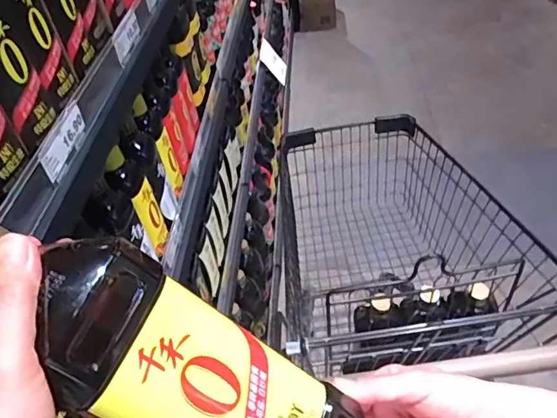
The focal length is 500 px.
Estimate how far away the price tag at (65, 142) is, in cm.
46.9
